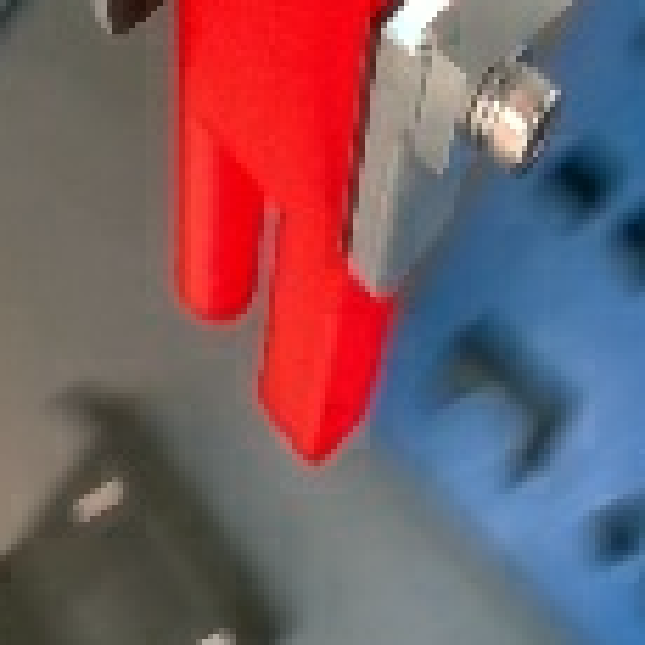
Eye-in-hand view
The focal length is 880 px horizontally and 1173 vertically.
[INFO] point (462, 8) range from camera (cm): 10.5
[INFO] nearest pick (point (70, 630), point (294, 143)): point (294, 143)
[INFO] point (294, 473) observed depth (cm): 43.1
[INFO] point (636, 417) camera range (cm): 37.3
[INFO] point (70, 47) depth from viewpoint (cm): 46.1
[INFO] lens-to-point (602, 64) distance (cm): 38.8
[INFO] measured distance point (636, 417) to point (294, 473) (cm): 15.4
